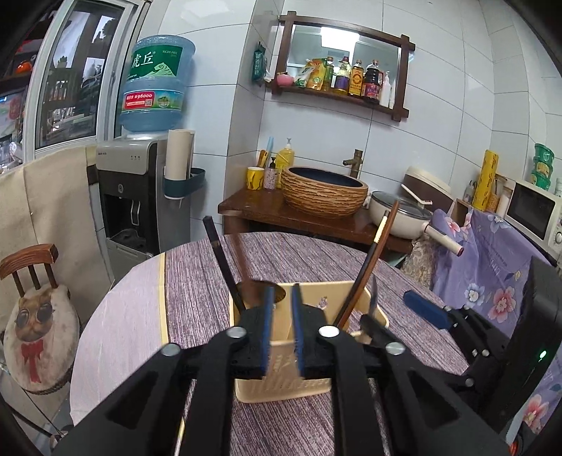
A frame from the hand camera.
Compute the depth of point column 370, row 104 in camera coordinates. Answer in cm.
It's 85.0 cm away.
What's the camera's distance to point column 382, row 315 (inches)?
Maybe 7.0 in.
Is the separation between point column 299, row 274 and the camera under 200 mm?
No
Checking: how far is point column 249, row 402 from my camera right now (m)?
It's 0.207 m away.
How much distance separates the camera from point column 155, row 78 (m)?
0.473 m from the camera.
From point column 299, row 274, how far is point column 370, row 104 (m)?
Looks like 0.915 m.
